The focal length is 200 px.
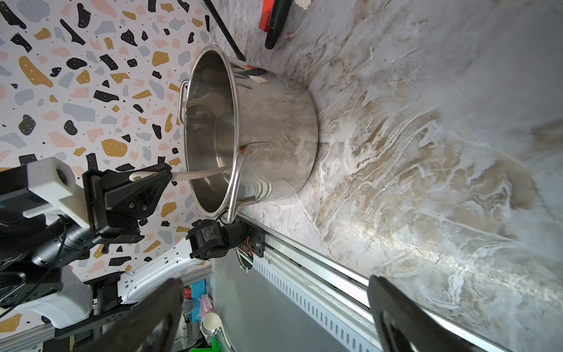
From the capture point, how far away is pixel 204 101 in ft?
1.390

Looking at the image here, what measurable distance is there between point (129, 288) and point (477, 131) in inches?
26.28

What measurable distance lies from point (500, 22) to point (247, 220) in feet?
1.829

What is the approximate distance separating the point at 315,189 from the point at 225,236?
0.301 m

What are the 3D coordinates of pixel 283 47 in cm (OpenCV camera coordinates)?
(1.3, -25.0, 41.6)

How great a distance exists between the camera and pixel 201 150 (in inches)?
17.75

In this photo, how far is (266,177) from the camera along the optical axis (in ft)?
0.993

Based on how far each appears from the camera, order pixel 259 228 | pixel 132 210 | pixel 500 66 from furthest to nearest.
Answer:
1. pixel 259 228
2. pixel 132 210
3. pixel 500 66

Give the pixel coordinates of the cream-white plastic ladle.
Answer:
(201, 174)

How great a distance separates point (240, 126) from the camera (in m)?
0.244

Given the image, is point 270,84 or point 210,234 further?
point 210,234

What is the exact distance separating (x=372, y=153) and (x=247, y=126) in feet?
0.587

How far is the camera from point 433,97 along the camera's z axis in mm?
225

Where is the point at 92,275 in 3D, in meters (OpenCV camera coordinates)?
(-0.594, 0.303, 0.633)

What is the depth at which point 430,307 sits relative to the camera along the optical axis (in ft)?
0.781

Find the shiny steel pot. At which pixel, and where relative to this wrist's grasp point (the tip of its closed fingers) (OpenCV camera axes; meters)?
[274,122], offset (-0.005, -0.121, 0.189)

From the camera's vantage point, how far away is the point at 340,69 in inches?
12.39

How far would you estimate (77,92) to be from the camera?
576 mm

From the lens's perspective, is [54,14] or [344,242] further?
[54,14]
